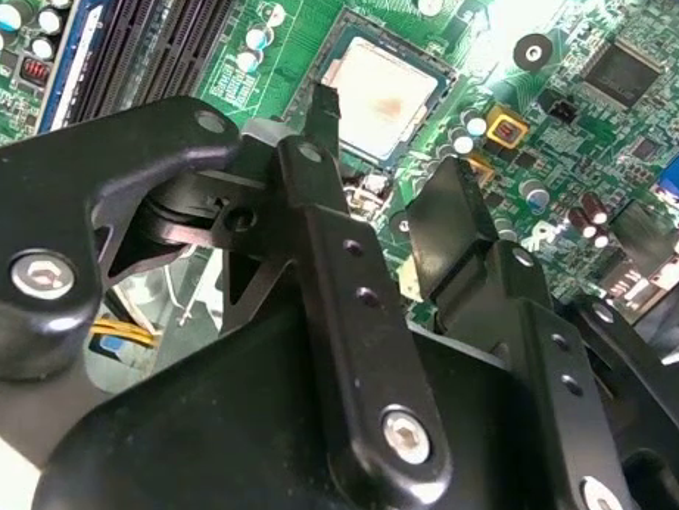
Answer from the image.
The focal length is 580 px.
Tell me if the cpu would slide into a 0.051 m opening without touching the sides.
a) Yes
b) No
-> a
